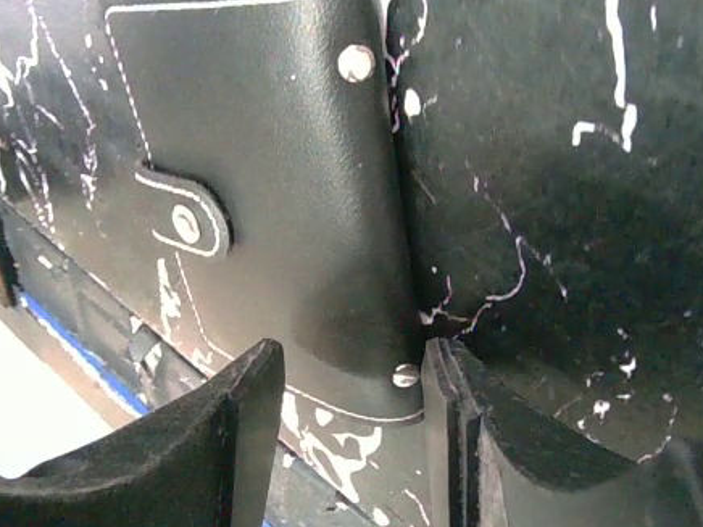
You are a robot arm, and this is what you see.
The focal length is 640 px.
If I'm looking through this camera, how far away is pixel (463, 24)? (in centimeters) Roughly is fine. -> 11
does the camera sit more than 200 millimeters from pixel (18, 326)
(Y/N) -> Y.
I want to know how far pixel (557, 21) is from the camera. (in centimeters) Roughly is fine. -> 10
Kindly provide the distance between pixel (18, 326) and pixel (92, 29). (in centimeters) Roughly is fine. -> 27
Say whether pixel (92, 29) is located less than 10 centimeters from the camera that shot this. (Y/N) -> N.
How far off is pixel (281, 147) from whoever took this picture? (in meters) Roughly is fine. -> 0.13
